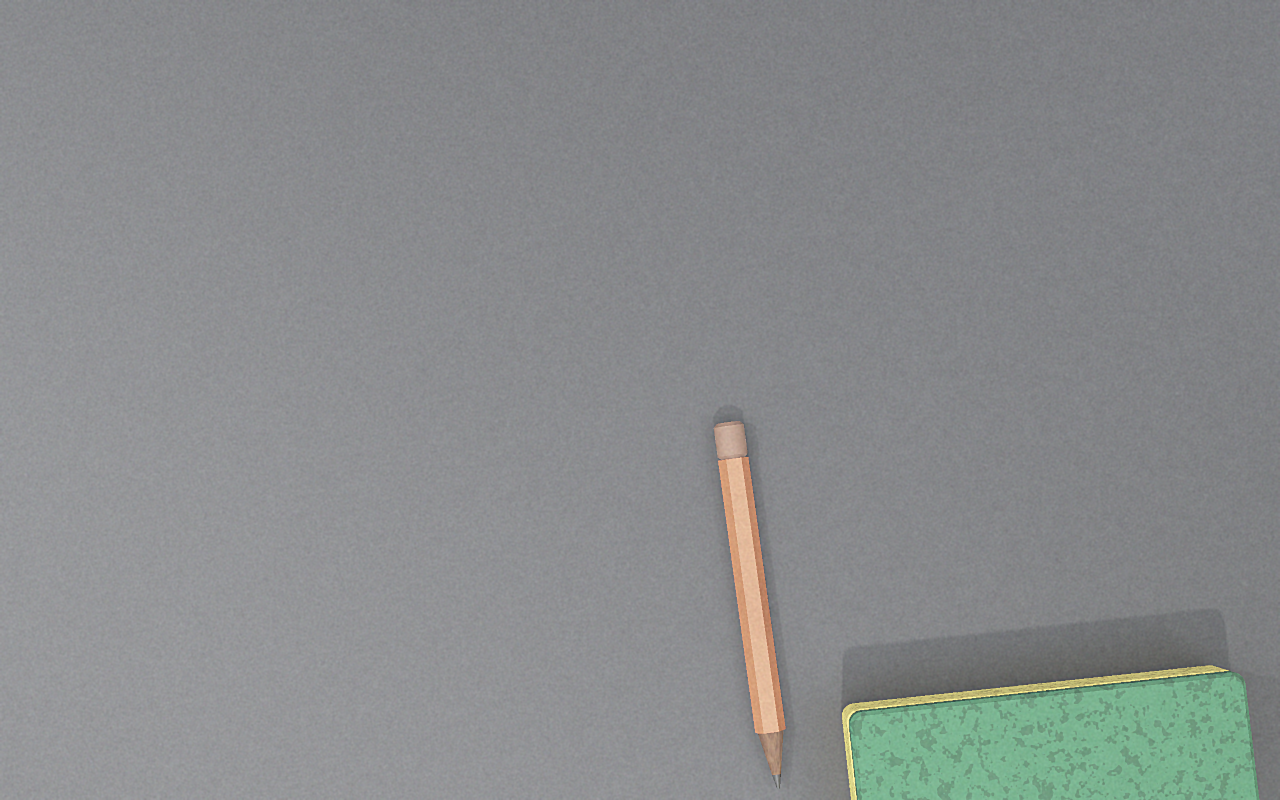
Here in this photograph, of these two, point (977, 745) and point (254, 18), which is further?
point (254, 18)

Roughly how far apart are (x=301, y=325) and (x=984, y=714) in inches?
8.28

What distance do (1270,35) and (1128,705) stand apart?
18.8 cm

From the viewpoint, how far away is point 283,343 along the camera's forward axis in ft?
1.82

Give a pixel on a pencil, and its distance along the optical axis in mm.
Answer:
(751, 591), 543 mm

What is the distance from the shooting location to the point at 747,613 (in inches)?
21.38

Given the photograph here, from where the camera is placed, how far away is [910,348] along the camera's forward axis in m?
0.55

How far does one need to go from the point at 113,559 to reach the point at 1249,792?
307 millimetres

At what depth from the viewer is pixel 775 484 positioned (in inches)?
21.75

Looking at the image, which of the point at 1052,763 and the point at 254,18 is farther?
the point at 254,18

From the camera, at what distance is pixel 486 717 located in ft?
1.80

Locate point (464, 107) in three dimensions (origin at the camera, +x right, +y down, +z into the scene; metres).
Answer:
(-0.048, -0.080, 0.557)

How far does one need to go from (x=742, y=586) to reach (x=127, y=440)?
17.2 cm

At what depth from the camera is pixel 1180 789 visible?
1.720ft

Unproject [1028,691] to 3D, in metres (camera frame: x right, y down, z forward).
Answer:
(0.102, 0.077, 0.533)

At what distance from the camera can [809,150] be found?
0.56m

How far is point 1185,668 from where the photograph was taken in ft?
1.79
